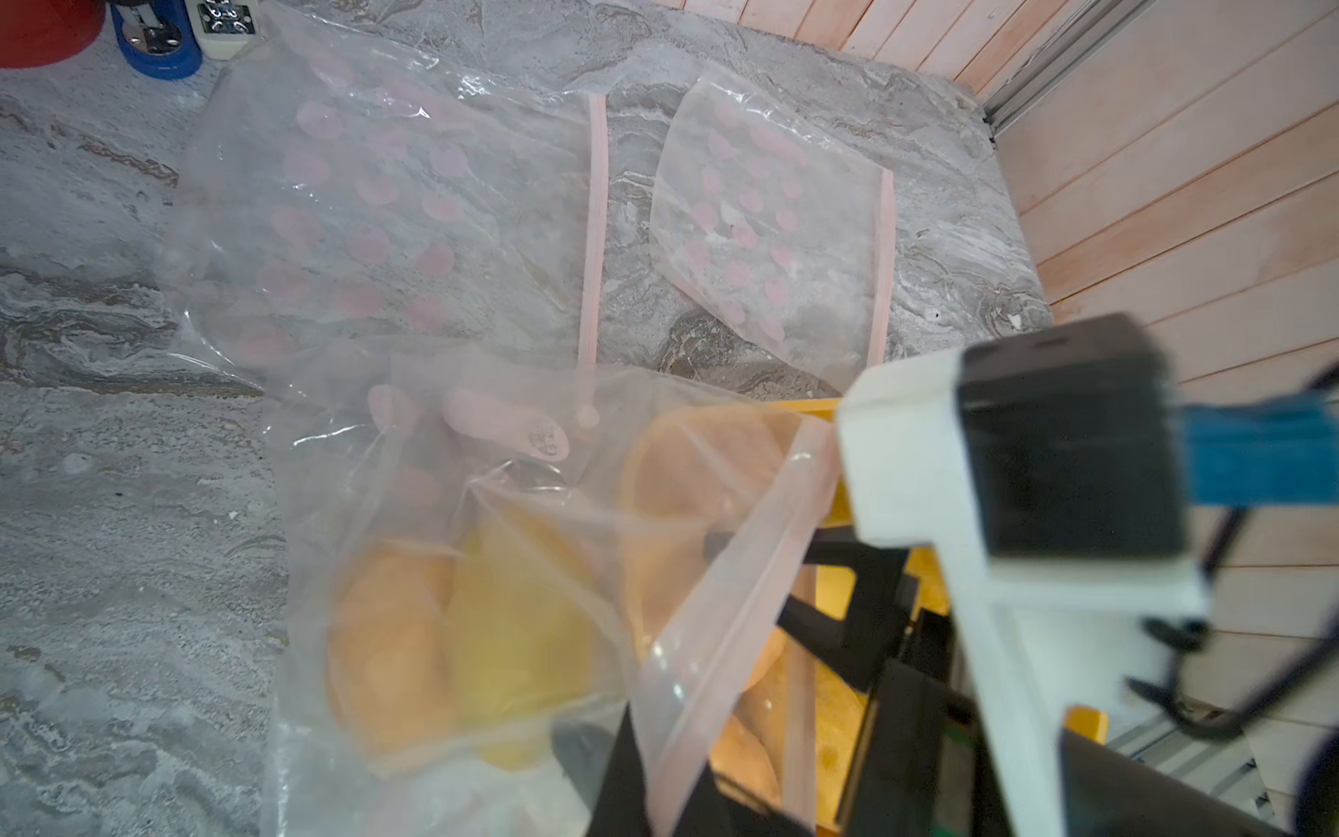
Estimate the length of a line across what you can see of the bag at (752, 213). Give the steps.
Physical span ≈ 24.6 cm
Edges: (661, 156), (891, 301)
Span in the image = √((891 - 661)² + (301 - 156)²) = 272 px
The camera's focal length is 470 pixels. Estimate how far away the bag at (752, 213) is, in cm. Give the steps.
Depth = focal length × physical span / span in the image = 470 × 24.6 / 272 = 42.5 cm
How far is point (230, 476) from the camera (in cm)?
24.9
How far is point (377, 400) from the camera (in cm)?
28.0
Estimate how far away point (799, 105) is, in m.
0.48
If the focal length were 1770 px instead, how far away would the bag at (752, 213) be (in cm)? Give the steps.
Depth = focal length × physical span / span in the image = 1770 × 24.6 / 272 = 160.1 cm
